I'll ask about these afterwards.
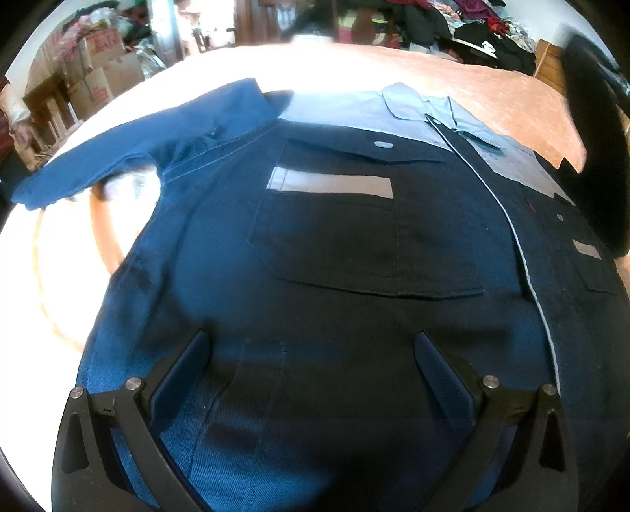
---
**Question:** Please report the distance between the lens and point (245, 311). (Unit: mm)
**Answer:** 104 mm

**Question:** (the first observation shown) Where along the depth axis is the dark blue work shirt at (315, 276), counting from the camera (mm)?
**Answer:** 117 mm

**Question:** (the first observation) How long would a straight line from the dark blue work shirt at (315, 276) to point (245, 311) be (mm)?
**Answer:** 37 mm

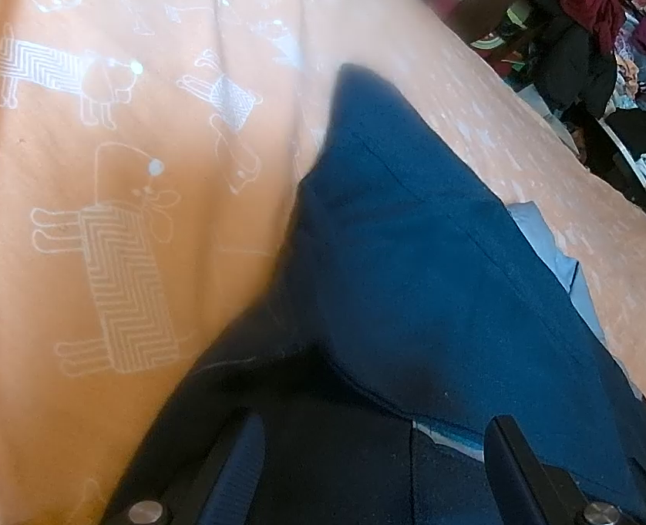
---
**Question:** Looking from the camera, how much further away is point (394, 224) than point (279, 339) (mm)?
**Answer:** 87 mm

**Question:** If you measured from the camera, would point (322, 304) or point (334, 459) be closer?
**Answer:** point (334, 459)

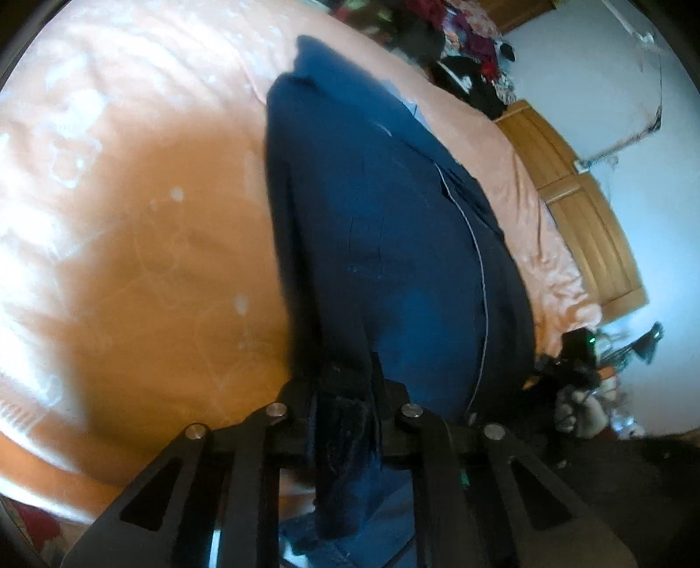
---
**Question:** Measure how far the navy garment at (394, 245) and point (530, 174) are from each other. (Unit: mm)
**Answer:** 1638 mm

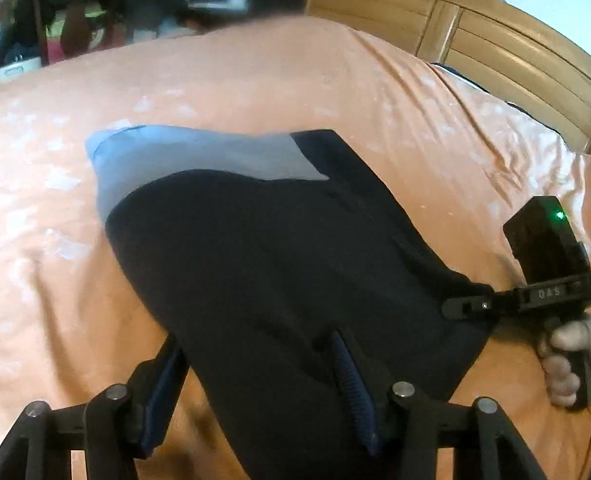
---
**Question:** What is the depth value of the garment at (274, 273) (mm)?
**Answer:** 181 mm

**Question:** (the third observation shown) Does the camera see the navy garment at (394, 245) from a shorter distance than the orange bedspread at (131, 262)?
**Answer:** no

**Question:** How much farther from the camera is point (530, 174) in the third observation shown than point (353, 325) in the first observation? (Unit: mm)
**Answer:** 1143 mm

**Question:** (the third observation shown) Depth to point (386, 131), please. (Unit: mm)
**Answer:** 300 mm

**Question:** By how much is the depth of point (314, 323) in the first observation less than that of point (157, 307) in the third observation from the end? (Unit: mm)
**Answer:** 28 mm

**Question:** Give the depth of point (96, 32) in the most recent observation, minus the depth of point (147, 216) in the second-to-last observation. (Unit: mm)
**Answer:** 904 mm

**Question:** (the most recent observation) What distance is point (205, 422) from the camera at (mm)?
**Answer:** 132 mm

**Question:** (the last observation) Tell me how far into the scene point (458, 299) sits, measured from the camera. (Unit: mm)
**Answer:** 221 mm

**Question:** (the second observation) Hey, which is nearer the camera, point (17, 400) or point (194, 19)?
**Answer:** point (17, 400)

